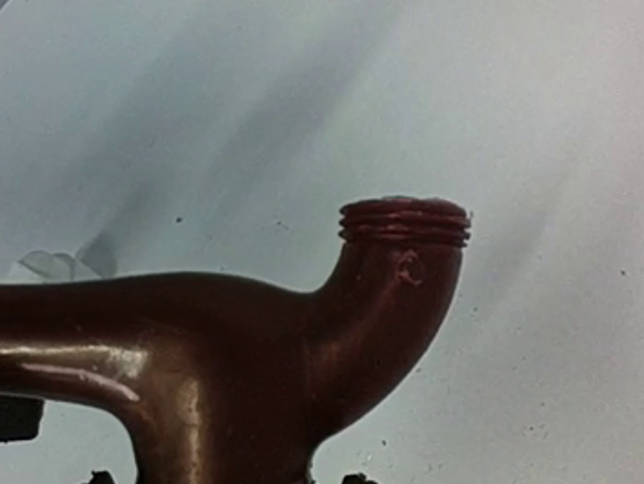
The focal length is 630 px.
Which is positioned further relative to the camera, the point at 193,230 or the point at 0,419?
the point at 193,230

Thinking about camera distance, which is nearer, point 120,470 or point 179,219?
point 120,470

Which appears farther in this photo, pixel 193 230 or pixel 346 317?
pixel 193 230

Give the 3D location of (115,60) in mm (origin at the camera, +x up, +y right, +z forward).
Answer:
(135, -152, 435)

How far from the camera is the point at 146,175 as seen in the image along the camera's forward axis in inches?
14.93

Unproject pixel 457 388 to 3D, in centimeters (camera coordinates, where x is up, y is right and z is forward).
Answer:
(-6.7, 6.3, 27.9)

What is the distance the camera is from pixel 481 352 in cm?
28.3

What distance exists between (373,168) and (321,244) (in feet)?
0.167

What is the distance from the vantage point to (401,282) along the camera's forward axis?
0.087 meters

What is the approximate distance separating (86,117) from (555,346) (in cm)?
33.9

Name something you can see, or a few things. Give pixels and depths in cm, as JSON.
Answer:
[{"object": "dark reddish-brown metal faucet", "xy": [201, 381], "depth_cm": 8.1}]

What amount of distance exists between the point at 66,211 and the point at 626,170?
0.336 meters

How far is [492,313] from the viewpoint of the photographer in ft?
0.945

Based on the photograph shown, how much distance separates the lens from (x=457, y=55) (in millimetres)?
352

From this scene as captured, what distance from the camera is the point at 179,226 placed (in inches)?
14.01

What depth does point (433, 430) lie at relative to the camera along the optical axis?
0.898ft

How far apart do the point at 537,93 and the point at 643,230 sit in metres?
0.096

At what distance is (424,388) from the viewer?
0.283 meters
